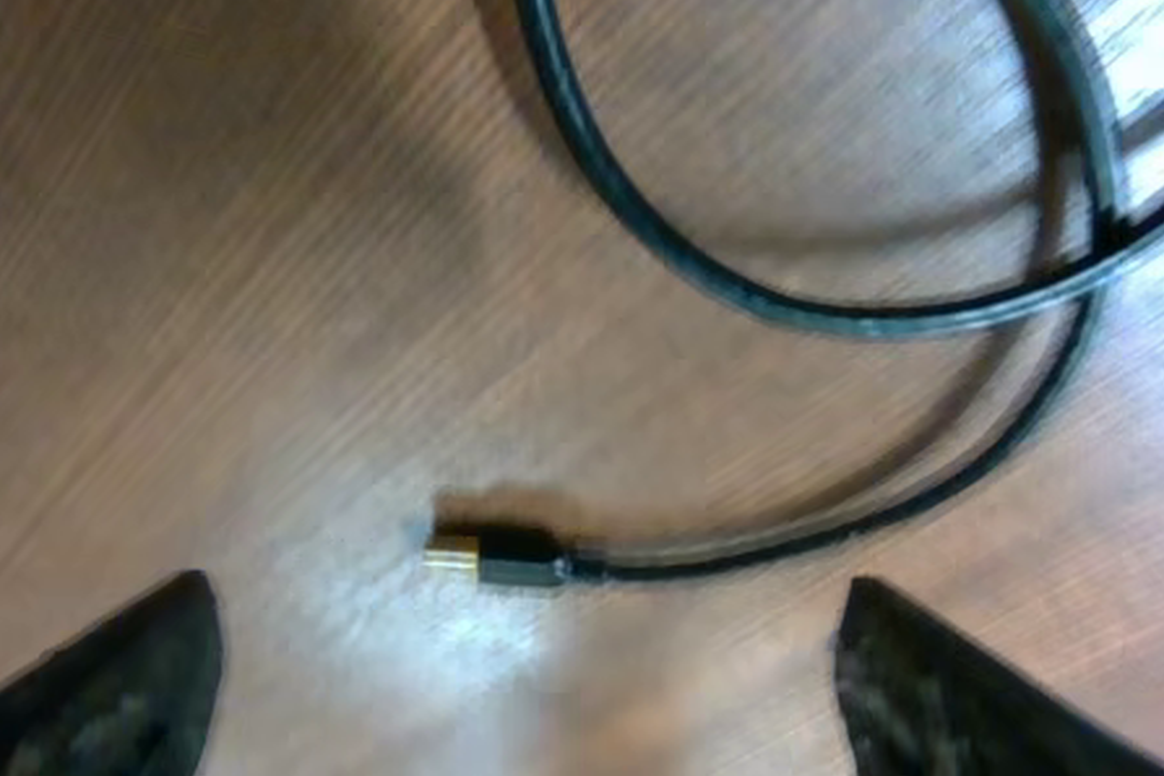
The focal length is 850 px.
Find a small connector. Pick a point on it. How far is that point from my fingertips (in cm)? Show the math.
Where the fingertips would meet: pixel (530, 635), depth ≈ 9.5 cm
Small connector: pixel (514, 553), depth ≈ 18.9 cm
Ahead = object depth - fingertip depth = 18.9 - 9.5 = 9.4 cm
Right of the fingertips ≈ -0.4 cm
Down from the fingertips ≈ 1.6 cm
Straight-line distance = sqrt(ahead^2 + right^2 + down^2) = sqrt(9.4^2 + (-0.4)^2 + 1.6^2) = 9.5 cm
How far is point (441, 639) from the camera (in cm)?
21.3
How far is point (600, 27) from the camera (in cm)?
12.9
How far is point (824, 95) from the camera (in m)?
0.133
